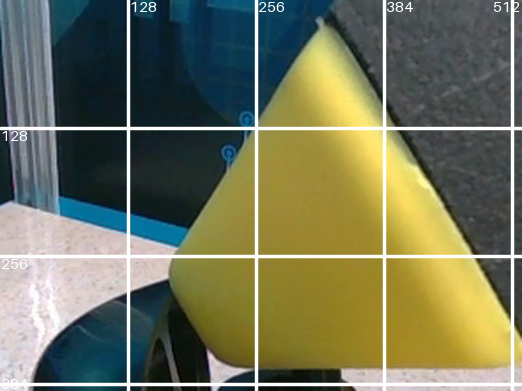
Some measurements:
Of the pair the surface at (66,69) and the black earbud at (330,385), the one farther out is the surface at (66,69).
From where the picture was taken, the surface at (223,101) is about 73.0 centimetres away.
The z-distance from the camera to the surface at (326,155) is 6.4 centimetres.
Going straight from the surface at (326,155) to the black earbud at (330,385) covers 3.5 centimetres.
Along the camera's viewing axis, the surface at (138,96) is 77.6 centimetres out.
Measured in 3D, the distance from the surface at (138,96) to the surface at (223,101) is 10.6 centimetres.
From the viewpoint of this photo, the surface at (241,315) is 7.8 centimetres away.
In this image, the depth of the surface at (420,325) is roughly 6.3 centimetres.
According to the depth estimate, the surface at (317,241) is 6.8 centimetres from the camera.
